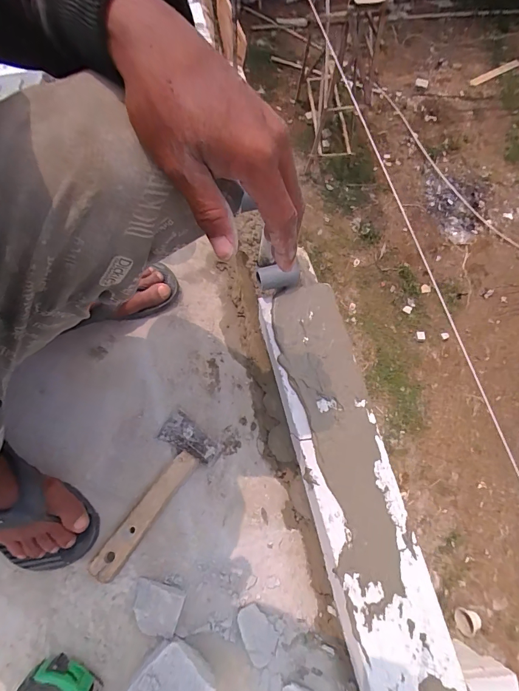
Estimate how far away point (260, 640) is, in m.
0.459
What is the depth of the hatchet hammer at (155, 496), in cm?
51.0
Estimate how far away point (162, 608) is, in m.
0.451
